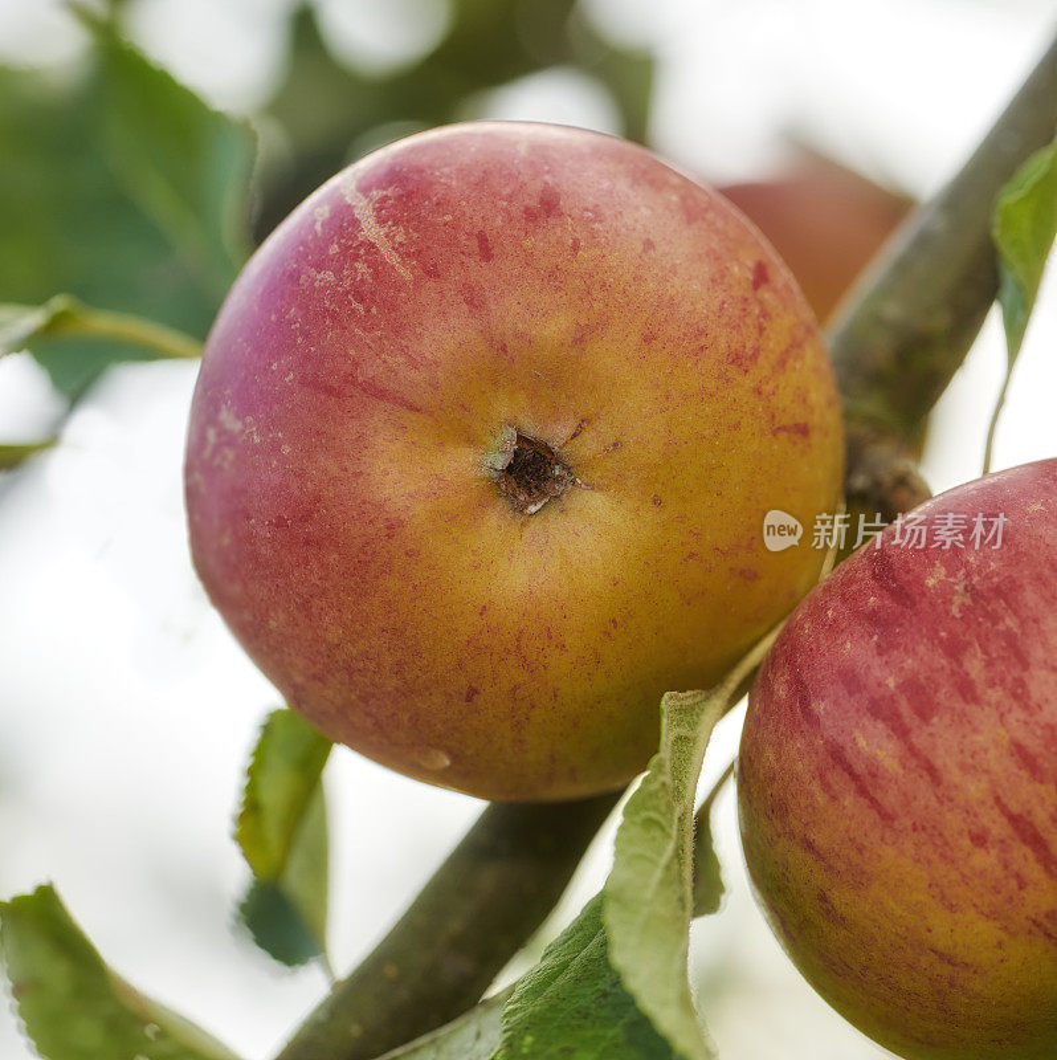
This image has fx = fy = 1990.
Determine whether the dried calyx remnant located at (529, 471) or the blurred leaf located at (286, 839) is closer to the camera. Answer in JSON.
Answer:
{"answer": "dried calyx remnant"}
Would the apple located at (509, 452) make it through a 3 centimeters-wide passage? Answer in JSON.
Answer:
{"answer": false}
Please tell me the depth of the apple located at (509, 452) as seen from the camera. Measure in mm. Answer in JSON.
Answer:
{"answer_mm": 216}
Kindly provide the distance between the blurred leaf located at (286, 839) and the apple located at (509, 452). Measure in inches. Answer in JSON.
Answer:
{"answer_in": 3.1}
